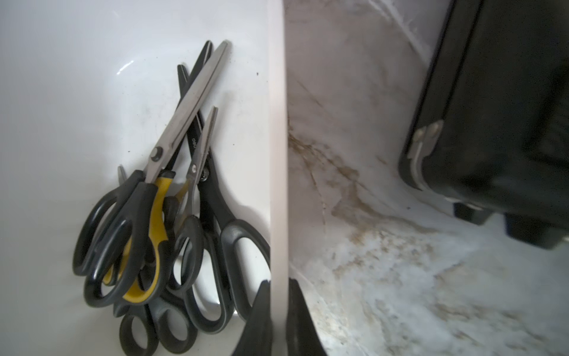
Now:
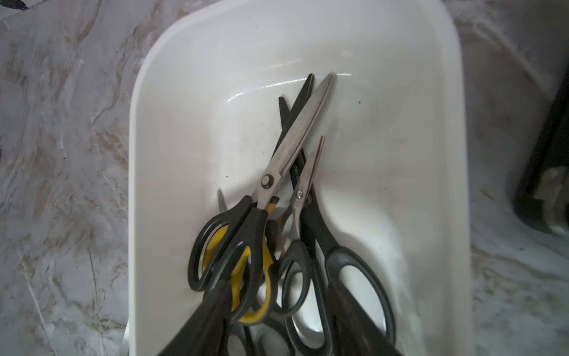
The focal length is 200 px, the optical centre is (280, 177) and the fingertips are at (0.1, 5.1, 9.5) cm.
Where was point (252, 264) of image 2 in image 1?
[136, 241]
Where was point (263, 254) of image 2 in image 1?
[150, 231]
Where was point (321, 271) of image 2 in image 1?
[218, 244]
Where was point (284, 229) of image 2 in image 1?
[182, 205]
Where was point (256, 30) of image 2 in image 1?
out of view
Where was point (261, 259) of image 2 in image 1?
[147, 236]
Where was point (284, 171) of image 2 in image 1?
[175, 144]
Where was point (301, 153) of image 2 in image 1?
[199, 125]
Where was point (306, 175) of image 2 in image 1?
[200, 148]
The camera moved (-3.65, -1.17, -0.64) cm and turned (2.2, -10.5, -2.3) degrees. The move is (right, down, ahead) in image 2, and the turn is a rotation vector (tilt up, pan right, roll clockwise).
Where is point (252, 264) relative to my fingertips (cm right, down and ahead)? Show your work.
Same point in image 1: (136, 241)
Lens distortion: small
With the camera's turn undone = (136, 241) rotated by (-2.2, 10.5, 2.3) degrees = (182, 238)
Disparity in x = 182 - 252 = -70 px
Pixels from centre = 182 - 280 = -98 px
Depth = (focal length * move right - pixels from centre * move ahead) / disparity = (200 * (-3.65) - (-98) * (-0.64)) / (-70) = (-730 - 62.72) / (-70) = -792.72 / (-70) = 11.3 cm
Right of the camera ≈ -1.6 cm
Down from the camera ≈ 4.6 cm
From the fingertips = (right, down, depth) - fingertips = (-1.6, 4.6, 11.3) - (0.1, 5.1, 9.5) = (-1.7, -0.5, 1.8) cm
Is that point where the fingertips would close? no
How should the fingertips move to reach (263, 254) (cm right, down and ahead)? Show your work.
Same point in image 1: (150, 231)
Lens distortion: small
With the camera's turn undone = (150, 231) rotated by (-2.2, 10.5, 2.3) degrees = (194, 230)
Disparity in x = 194 - 263 = -69 px
Pixels from centre = 194 - 280 = -86 px
Depth = (focal length * move right - pixels from centre * move ahead) / disparity = (200 * (-3.65) - (-86) * (-0.64)) / (-69) = (-730 - 55.04) / (-69) = -785.04 / (-69) = 11.4 cm
Right of the camera ≈ -1.0 cm
Down from the camera ≈ 4.1 cm
From the fingertips = (right, down, depth) - fingertips = (-1.0, 4.1, 11.4) - (0.1, 5.1, 9.5) = (-1.1, -1.0, 1.9) cm
Is that point where the fingertips would close? no
